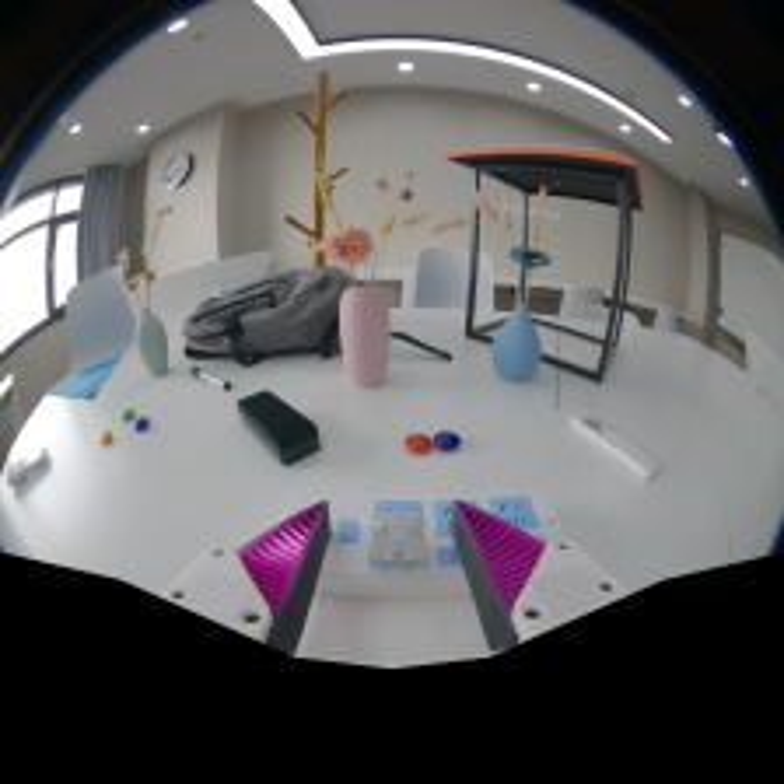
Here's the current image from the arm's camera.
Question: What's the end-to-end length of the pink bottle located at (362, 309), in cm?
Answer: 15.8 cm

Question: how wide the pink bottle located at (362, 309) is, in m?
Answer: 0.069 m

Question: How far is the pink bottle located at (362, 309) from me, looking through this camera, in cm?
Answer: 43.4 cm

